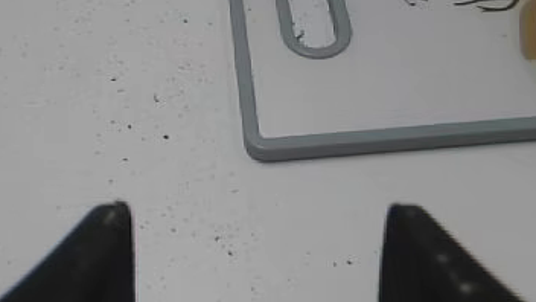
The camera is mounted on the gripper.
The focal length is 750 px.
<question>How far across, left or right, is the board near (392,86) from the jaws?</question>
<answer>Right by 0.08 m.</answer>
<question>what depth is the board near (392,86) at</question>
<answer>0.40 m.</answer>
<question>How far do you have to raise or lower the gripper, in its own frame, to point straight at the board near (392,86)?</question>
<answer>Down by 0.08 m.</answer>
